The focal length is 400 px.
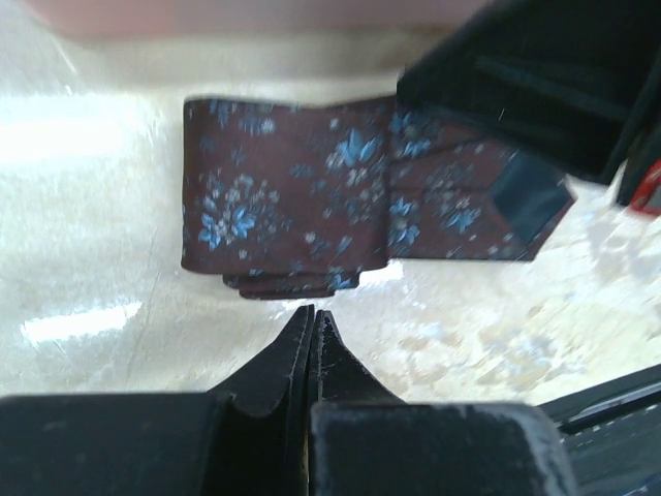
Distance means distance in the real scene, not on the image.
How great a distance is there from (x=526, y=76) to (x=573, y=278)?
191mm

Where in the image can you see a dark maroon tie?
(300, 207)

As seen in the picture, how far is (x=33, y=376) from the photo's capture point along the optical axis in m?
0.177

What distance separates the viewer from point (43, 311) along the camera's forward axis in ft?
0.575

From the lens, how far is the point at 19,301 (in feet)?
0.564

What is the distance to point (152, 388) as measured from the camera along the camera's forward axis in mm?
194

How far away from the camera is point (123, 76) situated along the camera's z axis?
0.174m

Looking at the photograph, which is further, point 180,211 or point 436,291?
point 436,291

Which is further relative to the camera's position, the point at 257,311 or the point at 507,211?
the point at 507,211

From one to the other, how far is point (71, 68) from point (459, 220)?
7.85 inches

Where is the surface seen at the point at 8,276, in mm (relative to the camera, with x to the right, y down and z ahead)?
(-140, 11, 170)

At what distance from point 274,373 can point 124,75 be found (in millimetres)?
157

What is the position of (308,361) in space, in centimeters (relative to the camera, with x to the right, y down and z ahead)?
(-0.7, 2.6, 9.4)

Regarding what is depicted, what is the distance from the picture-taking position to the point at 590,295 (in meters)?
0.275

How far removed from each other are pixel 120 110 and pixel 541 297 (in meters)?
0.261

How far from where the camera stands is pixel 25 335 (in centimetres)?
17.4

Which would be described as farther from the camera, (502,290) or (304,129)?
(502,290)

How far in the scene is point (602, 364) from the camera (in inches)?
11.30
